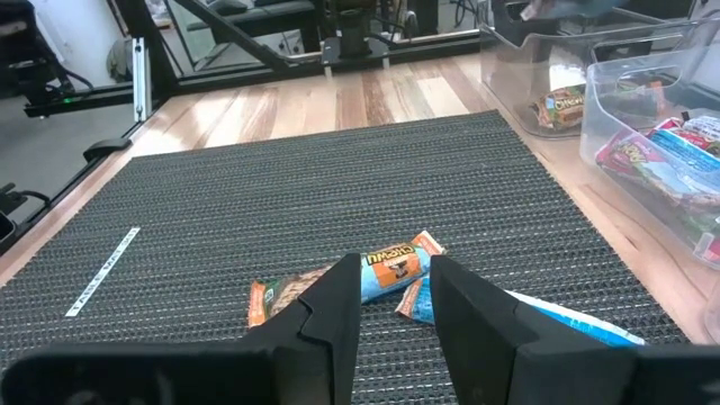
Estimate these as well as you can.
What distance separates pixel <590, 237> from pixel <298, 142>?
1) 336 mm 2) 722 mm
1)
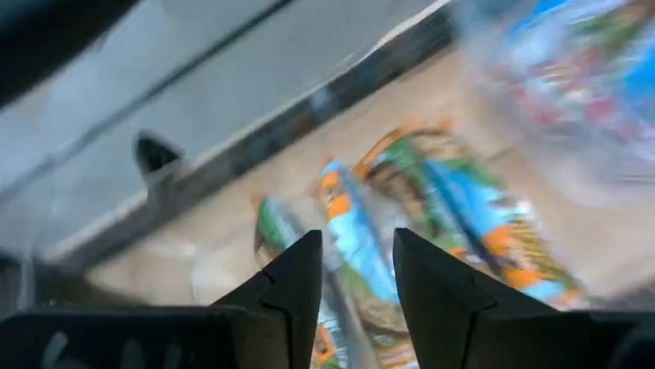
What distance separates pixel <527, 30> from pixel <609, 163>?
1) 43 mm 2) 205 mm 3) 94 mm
3)
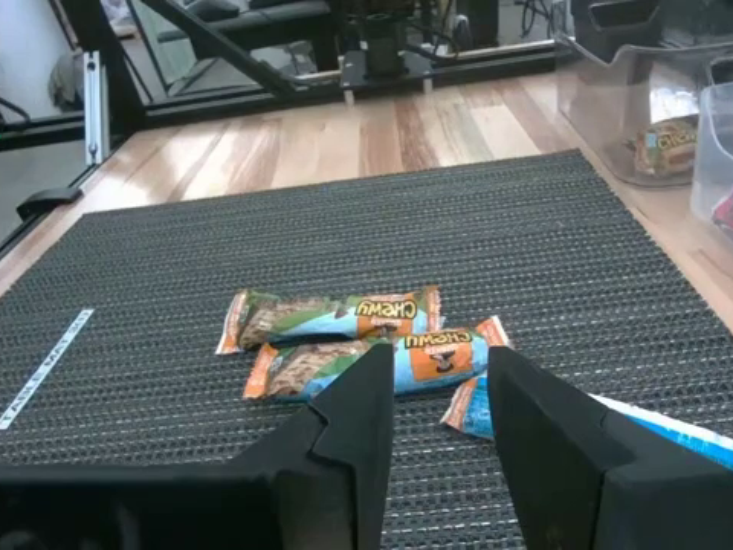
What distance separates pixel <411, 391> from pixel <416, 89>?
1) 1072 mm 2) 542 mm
2)
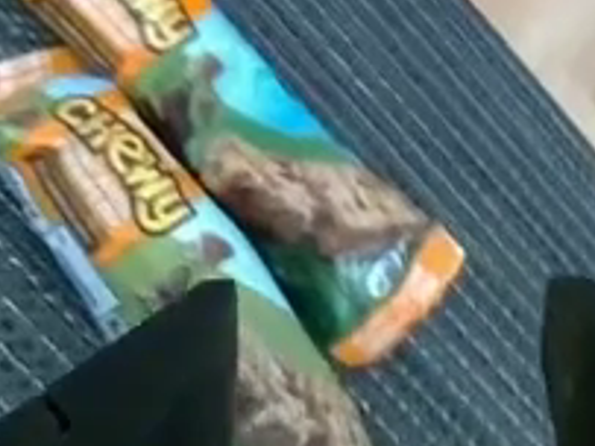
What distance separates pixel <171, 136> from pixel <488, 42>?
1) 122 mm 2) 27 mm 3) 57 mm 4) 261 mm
1)
